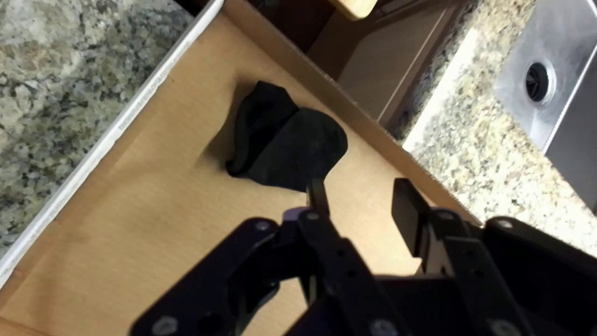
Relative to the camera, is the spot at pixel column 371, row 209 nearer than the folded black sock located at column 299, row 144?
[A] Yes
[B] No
B
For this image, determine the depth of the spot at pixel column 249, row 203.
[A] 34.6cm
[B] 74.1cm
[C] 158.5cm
A
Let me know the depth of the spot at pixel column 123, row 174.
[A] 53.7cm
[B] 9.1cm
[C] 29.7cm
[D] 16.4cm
C
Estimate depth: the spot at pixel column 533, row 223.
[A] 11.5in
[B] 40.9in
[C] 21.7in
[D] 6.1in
C
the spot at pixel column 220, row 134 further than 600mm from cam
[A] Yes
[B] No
B
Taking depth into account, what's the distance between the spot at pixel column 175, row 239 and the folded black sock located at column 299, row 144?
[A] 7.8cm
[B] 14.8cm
B
